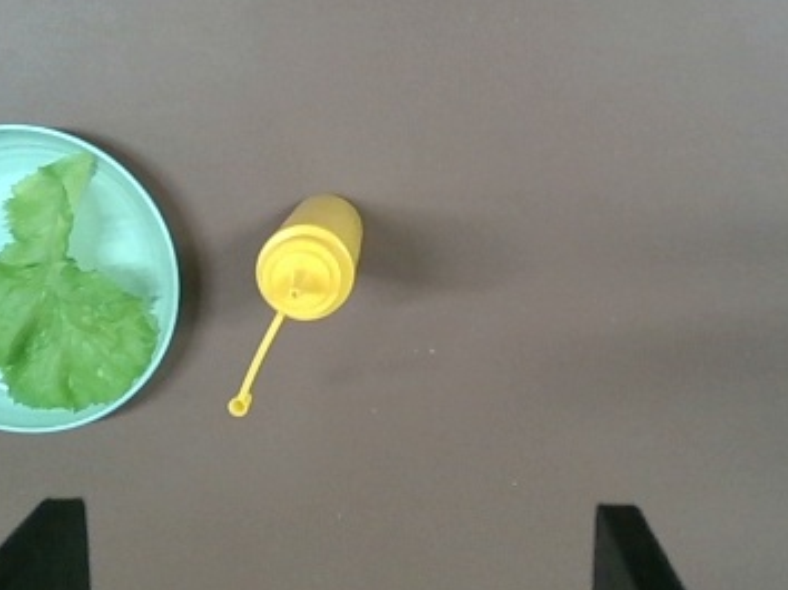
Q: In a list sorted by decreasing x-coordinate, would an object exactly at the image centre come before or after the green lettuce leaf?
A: before
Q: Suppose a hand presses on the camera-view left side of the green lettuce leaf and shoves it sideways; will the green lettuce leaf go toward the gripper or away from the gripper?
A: toward the gripper
